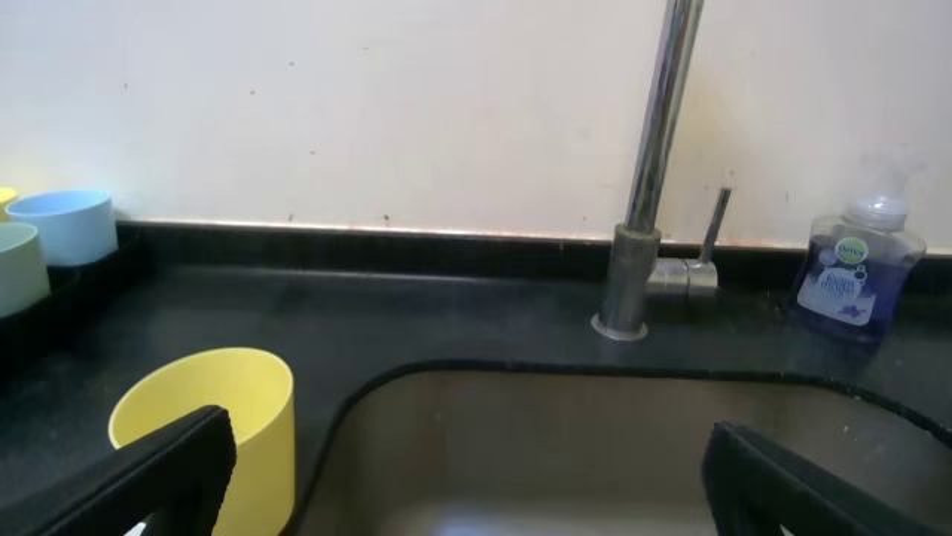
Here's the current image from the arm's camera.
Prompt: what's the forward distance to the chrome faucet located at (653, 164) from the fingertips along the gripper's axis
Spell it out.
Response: twenty-nine centimetres

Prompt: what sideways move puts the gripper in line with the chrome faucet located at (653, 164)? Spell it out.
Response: right thirteen centimetres

